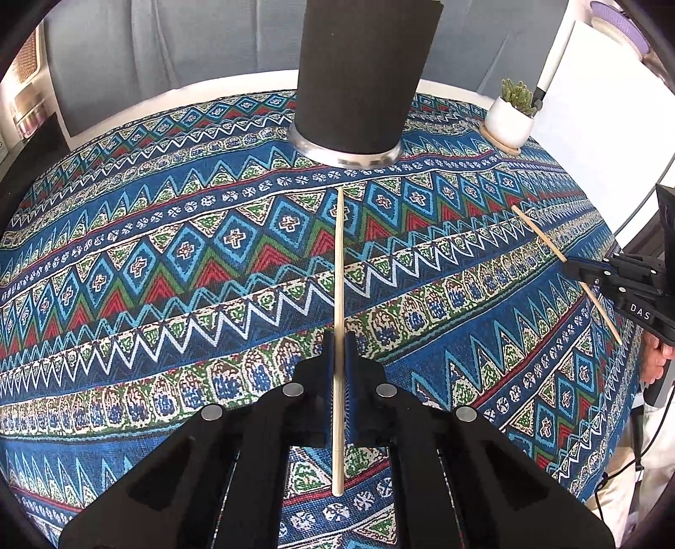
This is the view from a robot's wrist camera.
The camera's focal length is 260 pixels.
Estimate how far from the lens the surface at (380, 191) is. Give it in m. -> Approx. 0.198 meters
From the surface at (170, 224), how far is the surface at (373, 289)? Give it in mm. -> Approx. 149 millimeters
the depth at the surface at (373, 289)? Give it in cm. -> Approx. 15.4 centimeters
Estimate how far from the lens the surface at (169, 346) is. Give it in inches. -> Approx. 4.6 inches
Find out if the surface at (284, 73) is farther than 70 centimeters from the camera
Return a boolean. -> False
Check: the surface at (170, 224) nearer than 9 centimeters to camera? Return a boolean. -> False
